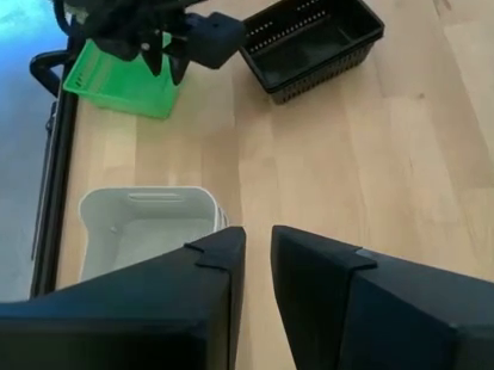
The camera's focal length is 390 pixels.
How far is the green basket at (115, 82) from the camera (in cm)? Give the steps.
Real size ~ 15.9 cm
Edge pixels: (72, 68), (176, 92)
Size in the image = sqrt((176 - 72)**2 + (92 - 68)**2) = 107 px
Distance from the camera = focal length * real size / size in the image = 390 * 15.9 / 107 = 58.0 cm
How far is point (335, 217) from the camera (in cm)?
44.8
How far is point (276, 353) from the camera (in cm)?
40.9
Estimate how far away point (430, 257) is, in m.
0.410
